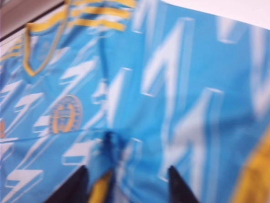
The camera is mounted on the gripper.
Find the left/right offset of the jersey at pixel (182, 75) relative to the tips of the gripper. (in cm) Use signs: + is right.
+4.2
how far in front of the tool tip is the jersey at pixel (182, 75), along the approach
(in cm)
13.5
